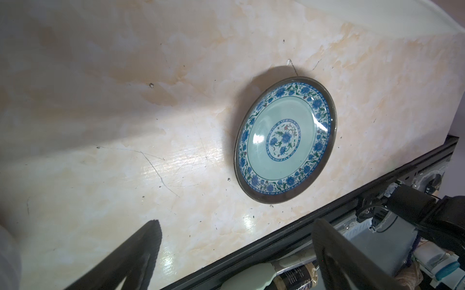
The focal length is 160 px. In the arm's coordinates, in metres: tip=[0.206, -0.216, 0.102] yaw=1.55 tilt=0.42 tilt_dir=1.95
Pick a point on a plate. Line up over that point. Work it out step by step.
Plate: pixel (284, 142)
Spot straight below the gripper: (198, 163)
Gap right in the image ≈ 0.114 m
Gap up in the image ≈ 0.009 m
Image right, in the arm's axes = (cos(yaw), sin(yaw)) = (cos(1.55), sin(1.55)) = (0.021, 1.000)
Image up, in the arm's axes = (-sin(yaw), cos(yaw)) = (-1.000, 0.021)
Move = gap right × image right + gap up × image up = 0.114 × (0.021, 1.000) + 0.009 × (-1.000, 0.021) = (-0.007, 0.114) m
New position = tip + move = (0.206, -0.216) + (-0.007, 0.114) = (0.199, -0.102) m
Distance to move = √((-0.007)² + 0.114²) = 0.114 m
Lined up before the move (within 0.02 m)? 0.114 ≥ 0.02, so no
